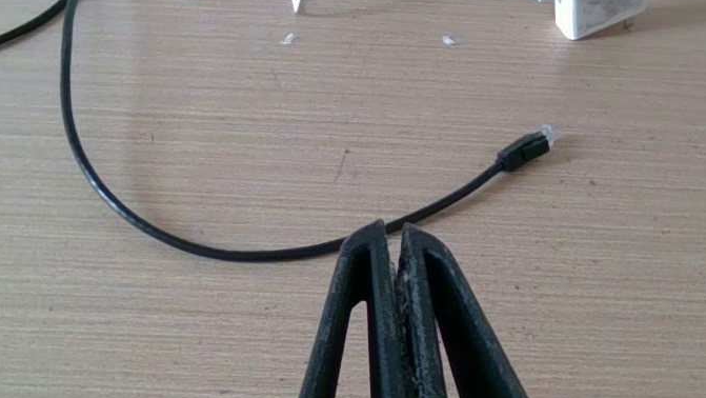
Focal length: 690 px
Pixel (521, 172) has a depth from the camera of 39.0 cm.
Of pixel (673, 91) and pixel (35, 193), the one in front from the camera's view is pixel (35, 193).
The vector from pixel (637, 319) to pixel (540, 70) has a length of 18.5 cm.
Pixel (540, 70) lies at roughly 45.0 cm from the camera.
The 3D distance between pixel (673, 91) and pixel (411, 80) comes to 16.6 cm.
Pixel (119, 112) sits 40.2 cm from the camera.
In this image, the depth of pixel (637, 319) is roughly 32.9 cm.
